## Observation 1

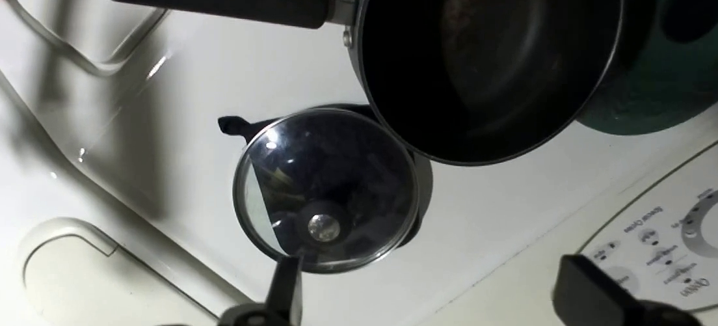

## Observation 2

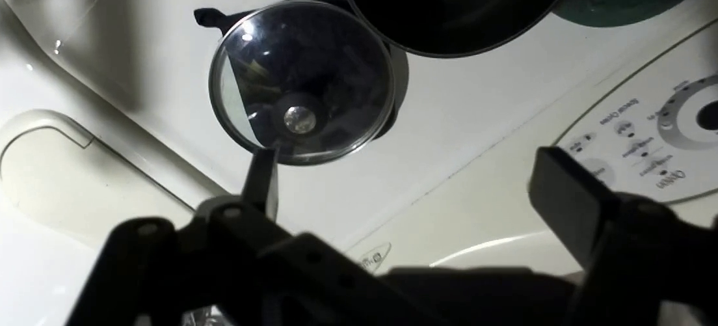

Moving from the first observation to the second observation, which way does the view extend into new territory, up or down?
Down
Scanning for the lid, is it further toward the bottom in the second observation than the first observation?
No
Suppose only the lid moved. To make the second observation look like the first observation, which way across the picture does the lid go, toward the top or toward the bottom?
Toward the bottom
